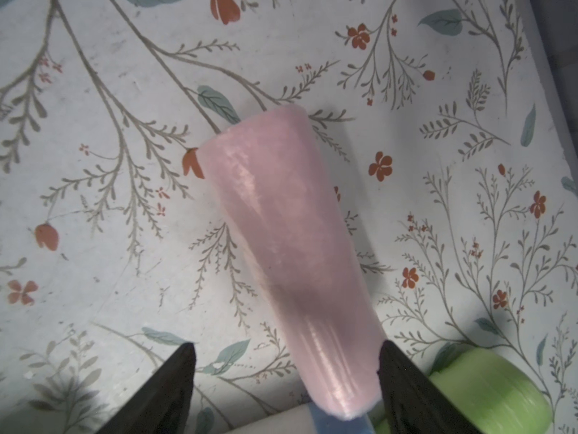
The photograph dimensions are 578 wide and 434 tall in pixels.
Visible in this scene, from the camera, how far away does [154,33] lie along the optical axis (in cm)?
11.3

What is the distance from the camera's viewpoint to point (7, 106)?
0.331 ft

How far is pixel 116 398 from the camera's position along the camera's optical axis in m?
0.124

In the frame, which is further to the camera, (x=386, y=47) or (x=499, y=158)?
(x=499, y=158)

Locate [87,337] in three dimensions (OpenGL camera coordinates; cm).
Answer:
(-9.9, -5.5, -11.7)

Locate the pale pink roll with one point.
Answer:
(287,245)

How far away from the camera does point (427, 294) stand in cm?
17.1

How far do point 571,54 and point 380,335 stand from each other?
0.840 ft

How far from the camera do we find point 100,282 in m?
0.117

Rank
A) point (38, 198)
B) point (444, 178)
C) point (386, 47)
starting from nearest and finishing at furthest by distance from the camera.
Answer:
point (38, 198) → point (386, 47) → point (444, 178)

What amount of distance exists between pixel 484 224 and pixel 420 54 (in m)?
0.120

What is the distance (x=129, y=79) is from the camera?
112mm

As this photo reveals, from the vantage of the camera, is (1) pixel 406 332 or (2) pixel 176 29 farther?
(1) pixel 406 332

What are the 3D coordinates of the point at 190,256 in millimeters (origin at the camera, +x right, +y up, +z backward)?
(-51, -19, -127)

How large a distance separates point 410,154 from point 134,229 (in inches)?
6.46

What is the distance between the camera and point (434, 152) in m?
0.162

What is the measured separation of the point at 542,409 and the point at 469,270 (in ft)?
0.252

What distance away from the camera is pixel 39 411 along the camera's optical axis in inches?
4.53
